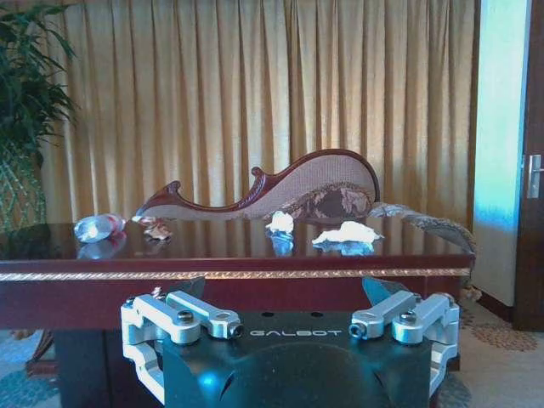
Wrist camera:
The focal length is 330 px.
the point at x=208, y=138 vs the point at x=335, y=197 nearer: the point at x=335, y=197
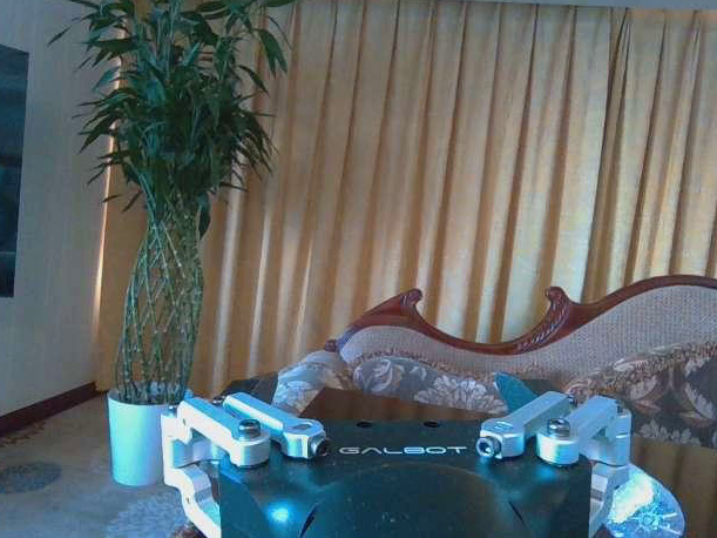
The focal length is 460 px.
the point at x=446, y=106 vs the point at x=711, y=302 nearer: the point at x=711, y=302
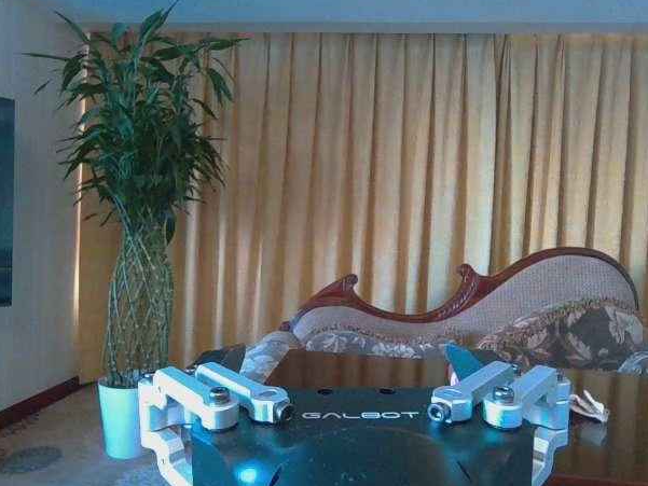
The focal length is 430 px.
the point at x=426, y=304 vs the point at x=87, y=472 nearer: the point at x=87, y=472
